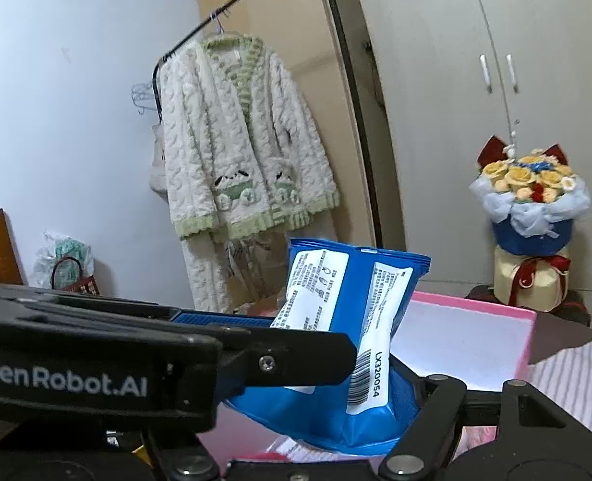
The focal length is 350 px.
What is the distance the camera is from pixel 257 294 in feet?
5.452

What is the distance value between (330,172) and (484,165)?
55.6cm

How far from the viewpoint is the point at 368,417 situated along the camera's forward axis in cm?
10.6

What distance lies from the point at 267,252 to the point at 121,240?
2.116 feet

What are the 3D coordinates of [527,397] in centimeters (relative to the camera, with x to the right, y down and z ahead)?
(6.1, 3.9, 7.3)

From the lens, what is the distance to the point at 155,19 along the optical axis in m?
1.435

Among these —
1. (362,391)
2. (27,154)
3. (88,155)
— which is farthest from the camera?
(88,155)

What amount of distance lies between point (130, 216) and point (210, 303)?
2.144 feet

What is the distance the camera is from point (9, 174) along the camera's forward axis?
1.063 m

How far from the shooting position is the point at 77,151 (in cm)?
125.3

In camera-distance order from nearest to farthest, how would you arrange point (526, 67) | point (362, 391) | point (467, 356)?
point (362, 391) < point (467, 356) < point (526, 67)

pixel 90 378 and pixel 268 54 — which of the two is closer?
pixel 90 378

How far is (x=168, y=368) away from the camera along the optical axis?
0.230 feet

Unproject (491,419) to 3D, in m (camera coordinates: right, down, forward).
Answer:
(0.053, 0.046, 0.076)

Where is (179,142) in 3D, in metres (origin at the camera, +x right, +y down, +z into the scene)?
(-0.326, -0.281, 0.947)

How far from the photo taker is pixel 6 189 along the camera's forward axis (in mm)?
1057

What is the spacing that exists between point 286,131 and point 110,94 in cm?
84.5

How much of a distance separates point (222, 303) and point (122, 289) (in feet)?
2.022

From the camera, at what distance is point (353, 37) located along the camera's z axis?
1156 mm

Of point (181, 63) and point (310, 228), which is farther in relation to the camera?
point (310, 228)

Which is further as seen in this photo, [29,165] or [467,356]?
[29,165]

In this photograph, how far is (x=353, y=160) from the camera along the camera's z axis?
48.36 inches

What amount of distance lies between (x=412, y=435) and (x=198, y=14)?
2039 millimetres
